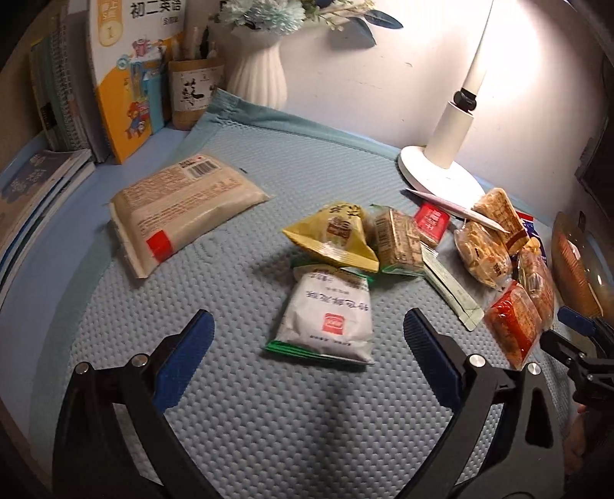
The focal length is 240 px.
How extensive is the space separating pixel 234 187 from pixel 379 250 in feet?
0.43

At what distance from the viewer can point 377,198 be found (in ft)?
0.81

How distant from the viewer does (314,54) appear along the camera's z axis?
28.0 centimetres

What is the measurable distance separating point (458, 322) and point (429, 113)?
1.115 feet

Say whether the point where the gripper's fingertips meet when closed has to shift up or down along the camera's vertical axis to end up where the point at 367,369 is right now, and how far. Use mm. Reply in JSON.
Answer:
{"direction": "down", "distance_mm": 46}

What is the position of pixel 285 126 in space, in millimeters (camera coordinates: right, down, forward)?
(-30, -171, 308)

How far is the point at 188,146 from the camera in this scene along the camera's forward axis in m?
0.26

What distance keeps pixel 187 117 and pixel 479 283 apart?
45.4cm

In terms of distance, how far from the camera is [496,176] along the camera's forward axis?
1.189 ft

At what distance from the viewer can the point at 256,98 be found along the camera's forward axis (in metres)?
0.27

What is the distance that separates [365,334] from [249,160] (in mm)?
218

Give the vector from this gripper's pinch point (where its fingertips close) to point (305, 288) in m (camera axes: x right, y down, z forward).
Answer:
(0.000, -0.008, 0.018)

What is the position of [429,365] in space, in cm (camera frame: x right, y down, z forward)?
(5.1, 4.9, 7.9)

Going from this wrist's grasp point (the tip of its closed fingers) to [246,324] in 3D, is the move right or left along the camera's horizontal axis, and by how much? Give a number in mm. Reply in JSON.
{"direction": "left", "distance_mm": 39}

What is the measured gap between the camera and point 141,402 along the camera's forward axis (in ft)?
0.14

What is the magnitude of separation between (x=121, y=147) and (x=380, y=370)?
1.300 ft

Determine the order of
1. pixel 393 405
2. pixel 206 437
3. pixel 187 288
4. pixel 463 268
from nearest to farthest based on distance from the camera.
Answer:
1. pixel 206 437
2. pixel 393 405
3. pixel 187 288
4. pixel 463 268

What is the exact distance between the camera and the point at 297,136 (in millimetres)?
304

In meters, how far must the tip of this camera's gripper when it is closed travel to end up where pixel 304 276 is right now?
0.03

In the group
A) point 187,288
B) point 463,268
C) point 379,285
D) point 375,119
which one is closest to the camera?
point 187,288

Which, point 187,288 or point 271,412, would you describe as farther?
point 187,288

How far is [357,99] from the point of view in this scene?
33.0 centimetres

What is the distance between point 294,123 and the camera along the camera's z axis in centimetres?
31.0

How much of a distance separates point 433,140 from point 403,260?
24.3cm

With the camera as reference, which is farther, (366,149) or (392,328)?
(366,149)

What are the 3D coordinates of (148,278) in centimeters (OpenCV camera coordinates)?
(-11.9, 2.4, 14.9)

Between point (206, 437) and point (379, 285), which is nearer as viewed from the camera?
point (206, 437)
